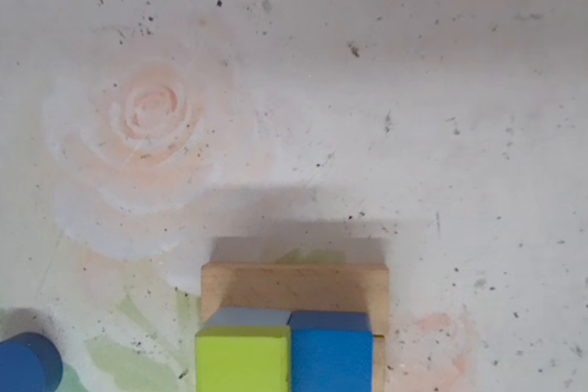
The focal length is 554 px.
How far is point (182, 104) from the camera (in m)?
0.233
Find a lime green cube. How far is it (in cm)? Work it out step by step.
Pixel: (241, 378)
Edge pixels: (196, 379), (289, 379)
Size in pixels = 289 − 196 = 93 px
Actual size ≈ 3.0 cm
Distance = focal length × actual size ÷ size in pixels = 554 × 3.0 ÷ 93 = 17.9 cm
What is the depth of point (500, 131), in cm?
21.9
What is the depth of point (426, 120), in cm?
22.2
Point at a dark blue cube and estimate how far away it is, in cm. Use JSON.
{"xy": [329, 364], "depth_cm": 19.0}
